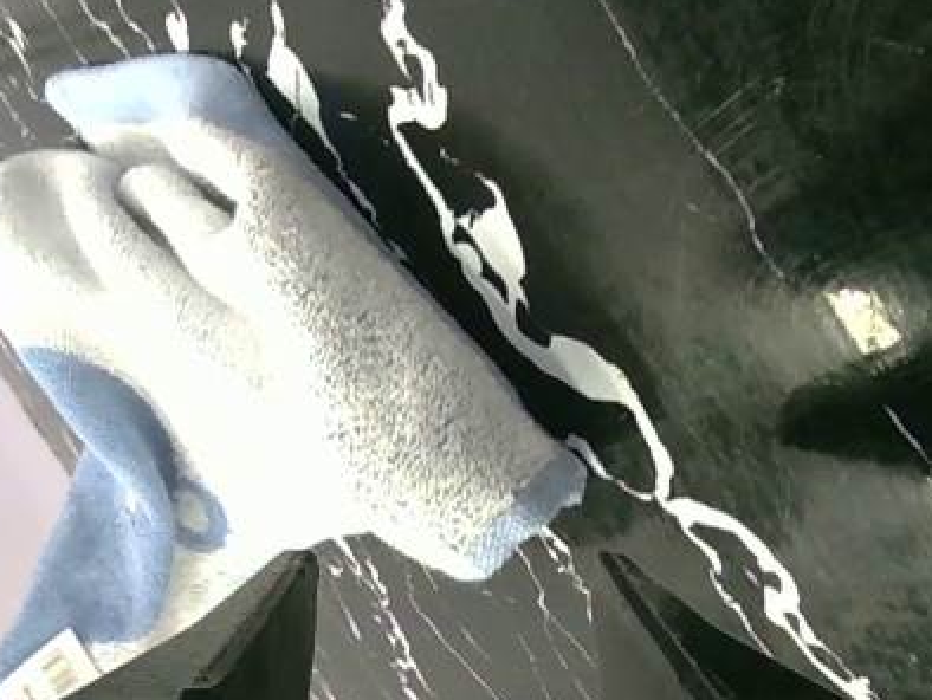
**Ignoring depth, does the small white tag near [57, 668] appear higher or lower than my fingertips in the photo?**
Lower

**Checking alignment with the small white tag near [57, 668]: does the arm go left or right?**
Left

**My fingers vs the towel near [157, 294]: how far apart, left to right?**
Left by 7.8 centimeters

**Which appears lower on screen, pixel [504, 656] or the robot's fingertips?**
Pixel [504, 656]

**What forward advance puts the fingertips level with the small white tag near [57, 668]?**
About 9.9 centimeters

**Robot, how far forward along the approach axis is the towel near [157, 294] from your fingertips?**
About 10.7 centimeters

